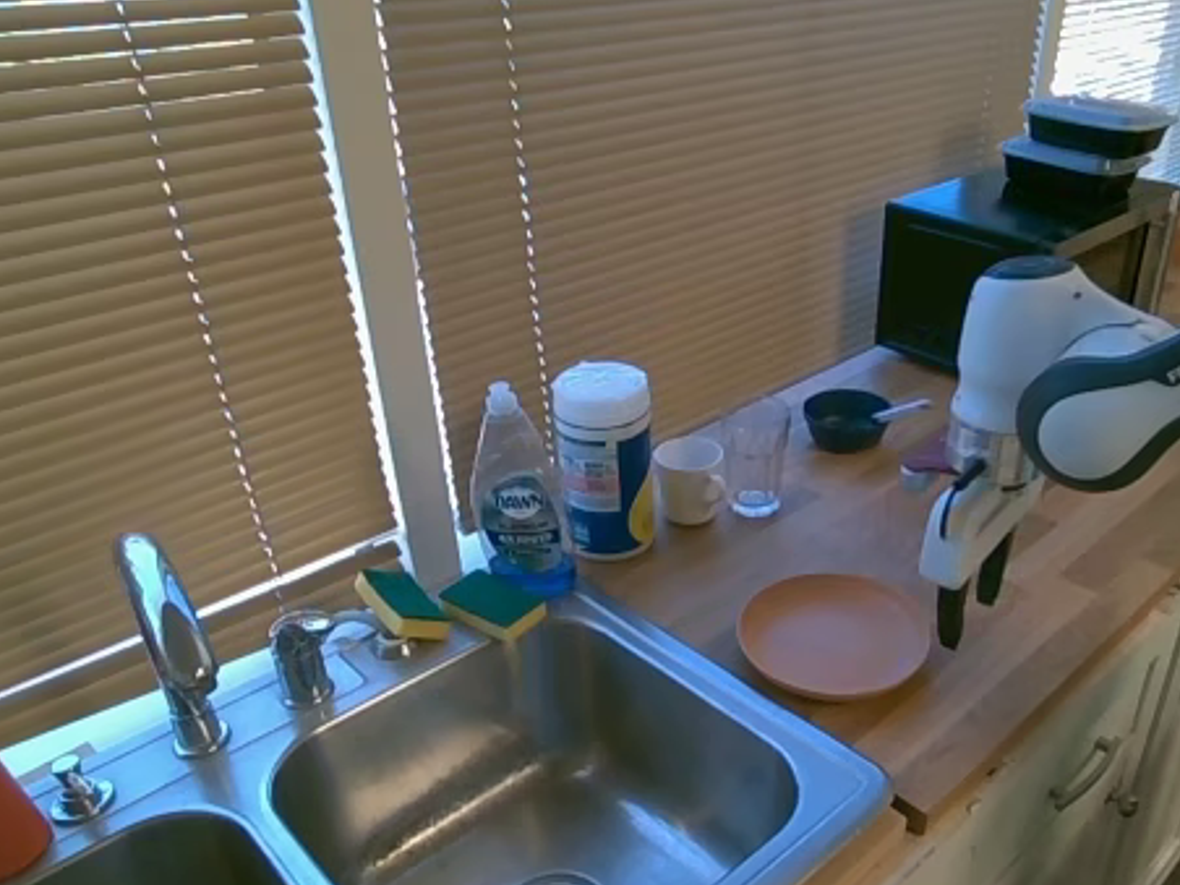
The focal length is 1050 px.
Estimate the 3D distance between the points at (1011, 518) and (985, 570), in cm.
8.4
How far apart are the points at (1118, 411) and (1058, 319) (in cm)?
12.2
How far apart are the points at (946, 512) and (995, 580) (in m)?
0.202
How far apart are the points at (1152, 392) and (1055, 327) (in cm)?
12.6
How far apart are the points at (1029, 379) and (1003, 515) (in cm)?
14.6
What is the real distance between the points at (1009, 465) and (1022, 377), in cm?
7.9
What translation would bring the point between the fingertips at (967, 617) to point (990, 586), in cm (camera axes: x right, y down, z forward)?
2.7, -2.8, 1.8
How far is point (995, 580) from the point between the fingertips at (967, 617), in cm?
4.7
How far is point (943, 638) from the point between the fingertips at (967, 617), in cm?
4.8
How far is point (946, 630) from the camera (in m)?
0.952
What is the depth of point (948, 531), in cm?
85.1
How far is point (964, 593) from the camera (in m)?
0.921
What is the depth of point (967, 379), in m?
0.852
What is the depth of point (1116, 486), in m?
0.741
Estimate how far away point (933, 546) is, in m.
0.864
